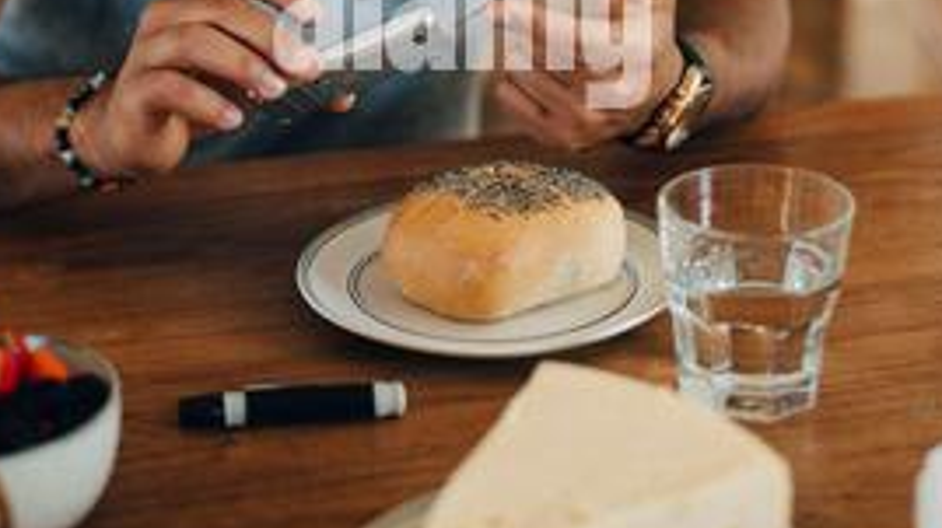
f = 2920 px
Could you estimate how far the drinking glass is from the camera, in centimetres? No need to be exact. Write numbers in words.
one hundred twenty-five centimetres
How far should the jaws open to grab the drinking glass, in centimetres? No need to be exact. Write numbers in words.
seven centimetres
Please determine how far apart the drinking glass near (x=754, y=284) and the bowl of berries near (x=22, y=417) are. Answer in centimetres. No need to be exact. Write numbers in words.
thirty-three centimetres
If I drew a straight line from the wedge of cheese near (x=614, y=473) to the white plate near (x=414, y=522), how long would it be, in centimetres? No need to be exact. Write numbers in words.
nine centimetres
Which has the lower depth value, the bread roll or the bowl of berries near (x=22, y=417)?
the bowl of berries
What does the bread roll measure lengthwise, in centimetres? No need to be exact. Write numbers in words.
eleven centimetres
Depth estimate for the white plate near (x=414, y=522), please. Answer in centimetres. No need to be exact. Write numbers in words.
one hundred thirteen centimetres
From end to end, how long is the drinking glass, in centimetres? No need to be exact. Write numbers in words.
eleven centimetres
